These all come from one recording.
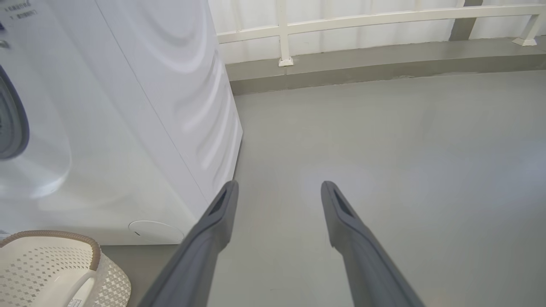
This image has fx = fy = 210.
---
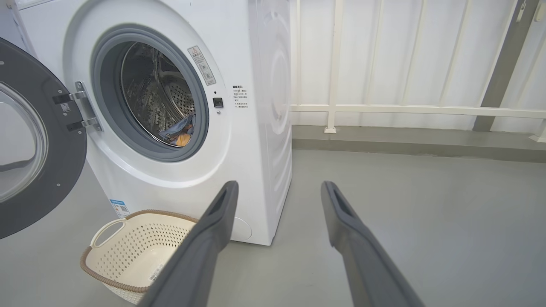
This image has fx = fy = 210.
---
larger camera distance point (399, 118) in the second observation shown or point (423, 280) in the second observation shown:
point (399, 118) in the second observation shown
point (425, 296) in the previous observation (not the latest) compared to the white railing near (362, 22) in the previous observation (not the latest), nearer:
point (425, 296) in the previous observation (not the latest)
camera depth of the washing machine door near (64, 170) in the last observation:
502 millimetres
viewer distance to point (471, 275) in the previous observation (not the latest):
328 millimetres
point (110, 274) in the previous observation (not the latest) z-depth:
349 millimetres
